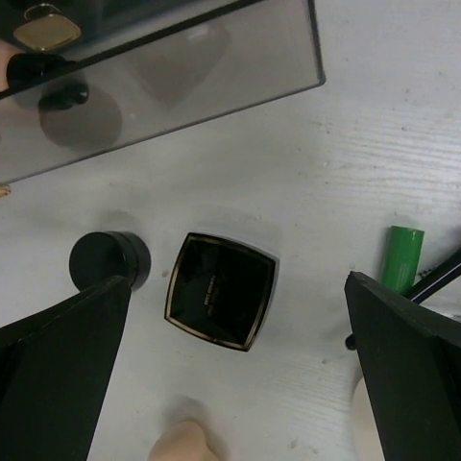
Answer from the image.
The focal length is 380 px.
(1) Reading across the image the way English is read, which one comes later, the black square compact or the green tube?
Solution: the green tube
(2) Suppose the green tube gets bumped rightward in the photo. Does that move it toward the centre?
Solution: no
